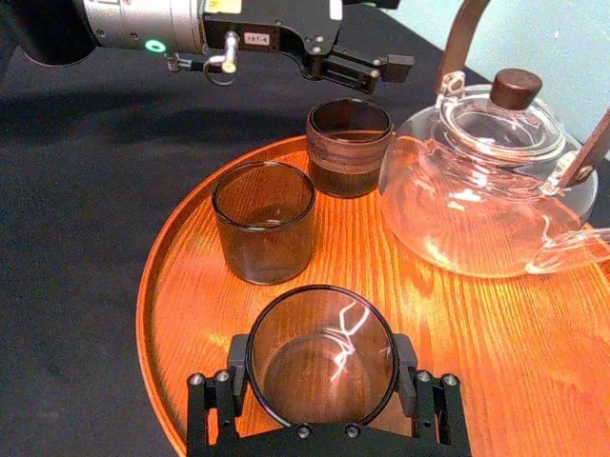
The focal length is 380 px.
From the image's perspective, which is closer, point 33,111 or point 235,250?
point 235,250

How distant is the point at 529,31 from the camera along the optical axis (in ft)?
1.427

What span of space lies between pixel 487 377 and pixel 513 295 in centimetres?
6.9

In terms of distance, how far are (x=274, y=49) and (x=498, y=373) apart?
0.268m

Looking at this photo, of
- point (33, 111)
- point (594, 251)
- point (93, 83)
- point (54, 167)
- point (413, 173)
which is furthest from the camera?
point (93, 83)

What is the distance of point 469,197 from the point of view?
0.233m

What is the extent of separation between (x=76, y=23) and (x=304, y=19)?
16.0 cm

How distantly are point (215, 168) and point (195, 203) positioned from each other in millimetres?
61

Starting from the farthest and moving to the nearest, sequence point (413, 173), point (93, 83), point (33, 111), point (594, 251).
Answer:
point (93, 83) > point (33, 111) > point (413, 173) > point (594, 251)

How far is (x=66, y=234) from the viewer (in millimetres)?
300

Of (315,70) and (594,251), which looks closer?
(594,251)

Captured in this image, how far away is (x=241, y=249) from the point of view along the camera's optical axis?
0.778 feet

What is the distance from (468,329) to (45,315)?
28.1 cm

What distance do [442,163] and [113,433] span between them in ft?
0.820

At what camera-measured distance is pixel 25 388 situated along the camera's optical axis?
217mm

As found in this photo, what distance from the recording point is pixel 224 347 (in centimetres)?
23.1

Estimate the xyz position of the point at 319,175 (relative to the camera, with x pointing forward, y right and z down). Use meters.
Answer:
(0.321, 0.011, -0.050)

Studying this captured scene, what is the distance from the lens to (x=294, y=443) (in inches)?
4.76

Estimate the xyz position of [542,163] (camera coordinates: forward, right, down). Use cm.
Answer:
(21.9, 13.8, -4.2)

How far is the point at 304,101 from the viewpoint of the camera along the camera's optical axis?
45.3cm

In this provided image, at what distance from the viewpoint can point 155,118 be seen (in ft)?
1.390

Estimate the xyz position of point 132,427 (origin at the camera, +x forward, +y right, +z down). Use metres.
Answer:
(0.203, -0.095, 0.106)

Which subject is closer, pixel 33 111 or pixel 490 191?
pixel 490 191
